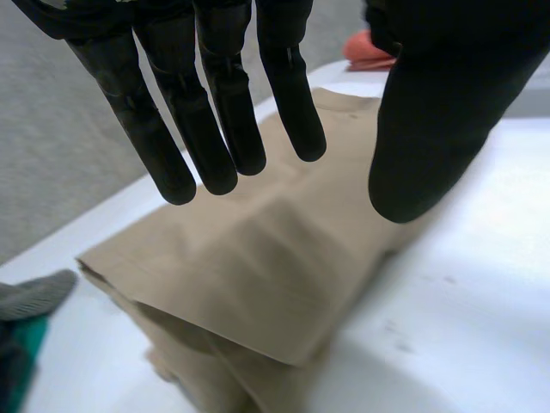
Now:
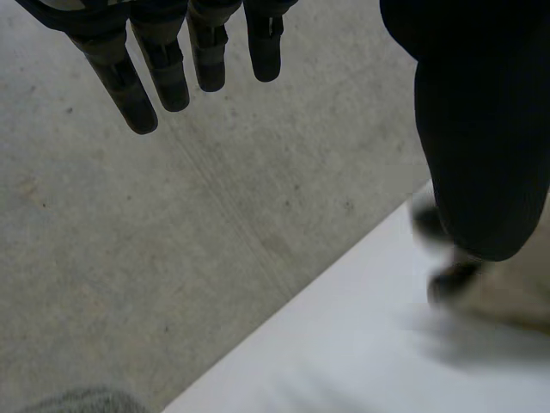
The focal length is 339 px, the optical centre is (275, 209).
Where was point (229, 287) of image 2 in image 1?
[66, 169]
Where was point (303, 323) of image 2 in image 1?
[129, 202]
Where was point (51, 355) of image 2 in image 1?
out of view
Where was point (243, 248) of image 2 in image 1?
[82, 134]
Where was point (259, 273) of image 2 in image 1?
[99, 159]
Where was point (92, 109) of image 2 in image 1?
out of view
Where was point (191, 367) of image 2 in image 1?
[26, 236]
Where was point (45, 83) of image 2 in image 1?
out of view
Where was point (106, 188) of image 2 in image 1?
out of view
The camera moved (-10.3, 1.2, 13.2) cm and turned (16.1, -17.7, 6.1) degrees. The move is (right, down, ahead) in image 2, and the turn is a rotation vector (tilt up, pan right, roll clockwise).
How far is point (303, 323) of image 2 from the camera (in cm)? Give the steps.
In image 1: (129, 202)
Lens distortion: small
Without the rotation = (129, 202) rotated by (-16.1, 17.7, -6.1) degrees = (244, 306)
Disparity in x = 244 - 303 = -59 px
Pixels from centre = 244 - 275 = -31 px
Depth = (focal length · move right - pixels from centre · move ahead) / disparity = (339 · (-10.3) - (-31) · 13.2) / (-59) = (-3491.7 - (-409.2)) / (-59) = -3082.5 / (-59) = 52.2 cm
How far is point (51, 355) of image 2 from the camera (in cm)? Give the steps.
In image 1: out of view, so can't triangulate
Estimated depth ≈ 50.1 cm
